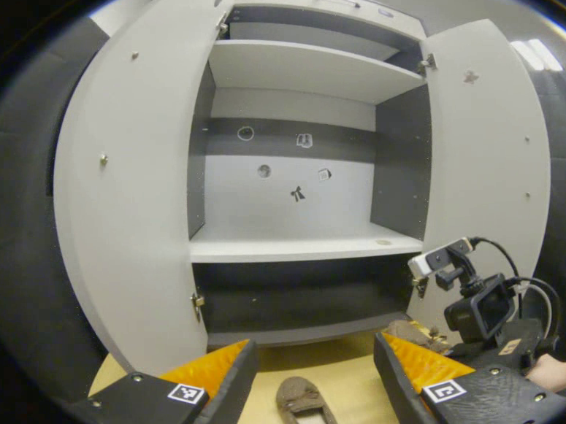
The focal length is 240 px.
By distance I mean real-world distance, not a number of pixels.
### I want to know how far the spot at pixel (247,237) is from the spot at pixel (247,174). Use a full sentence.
The distance of the spot at pixel (247,237) from the spot at pixel (247,174) is about 8 inches.

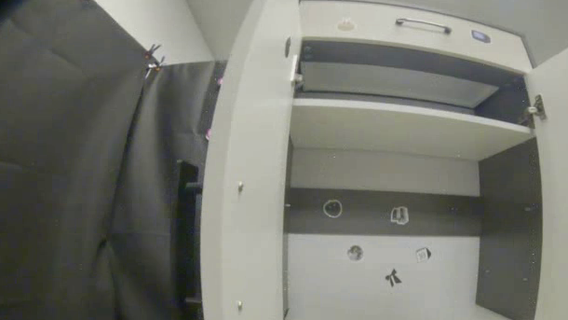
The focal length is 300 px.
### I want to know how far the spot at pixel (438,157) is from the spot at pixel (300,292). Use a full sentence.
The distance of the spot at pixel (438,157) from the spot at pixel (300,292) is about 20 inches.

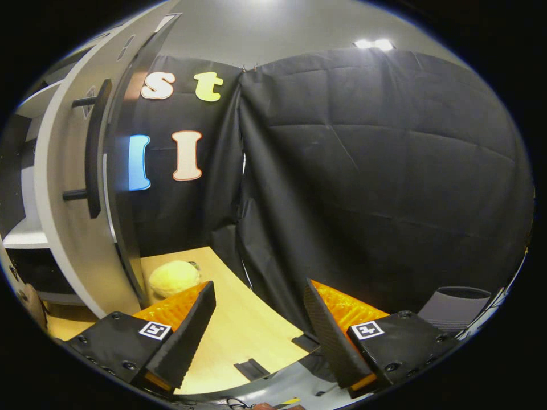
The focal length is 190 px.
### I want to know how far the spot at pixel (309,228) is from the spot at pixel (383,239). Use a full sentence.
The distance of the spot at pixel (309,228) from the spot at pixel (383,239) is about 13 inches.

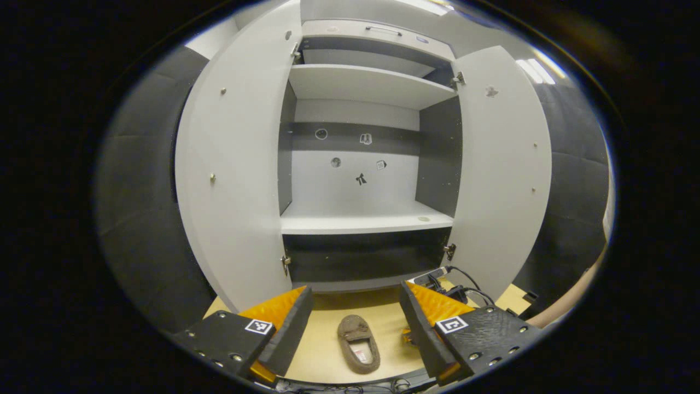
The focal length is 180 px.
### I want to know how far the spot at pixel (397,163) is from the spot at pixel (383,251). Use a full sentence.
The distance of the spot at pixel (397,163) from the spot at pixel (383,251) is about 15 inches.

